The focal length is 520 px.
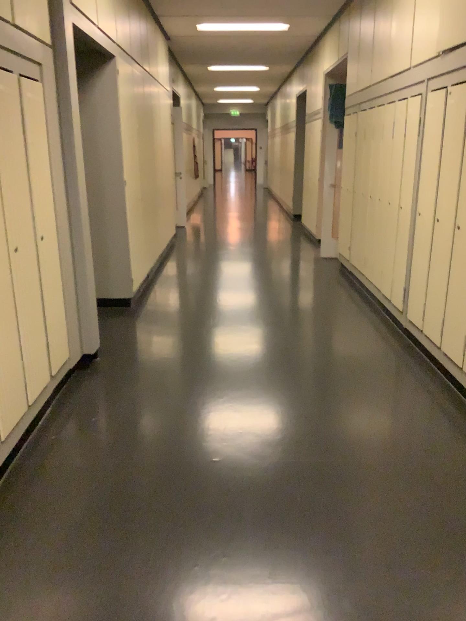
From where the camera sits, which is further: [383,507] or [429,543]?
[383,507]

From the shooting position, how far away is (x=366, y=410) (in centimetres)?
291

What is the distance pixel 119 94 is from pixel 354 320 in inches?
108

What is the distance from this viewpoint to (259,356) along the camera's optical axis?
3682mm

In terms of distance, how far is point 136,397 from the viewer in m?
3.08

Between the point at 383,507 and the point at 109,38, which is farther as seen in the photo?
the point at 109,38

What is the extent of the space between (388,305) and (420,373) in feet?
4.08

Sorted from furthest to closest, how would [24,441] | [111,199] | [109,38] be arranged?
[111,199]
[109,38]
[24,441]

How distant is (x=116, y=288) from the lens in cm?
472

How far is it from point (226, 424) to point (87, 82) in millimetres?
3070

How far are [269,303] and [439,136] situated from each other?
7.09 feet

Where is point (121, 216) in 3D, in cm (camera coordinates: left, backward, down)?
(96, -451, -76)

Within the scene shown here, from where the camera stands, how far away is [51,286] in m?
2.82

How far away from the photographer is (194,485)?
2.28 m

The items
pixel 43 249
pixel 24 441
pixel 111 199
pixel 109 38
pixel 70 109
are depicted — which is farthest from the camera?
pixel 111 199

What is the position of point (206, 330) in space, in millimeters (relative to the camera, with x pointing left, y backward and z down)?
(208, -4199, 213)

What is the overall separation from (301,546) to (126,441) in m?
1.07

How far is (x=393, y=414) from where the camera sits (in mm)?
2852

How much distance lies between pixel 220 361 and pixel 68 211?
1.41 m

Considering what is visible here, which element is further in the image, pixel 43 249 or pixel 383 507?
pixel 43 249

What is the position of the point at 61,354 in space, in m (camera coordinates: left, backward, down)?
(0.98, -2.97, 0.29)

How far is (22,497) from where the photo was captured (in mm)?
2184

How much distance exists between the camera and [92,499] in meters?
2.17
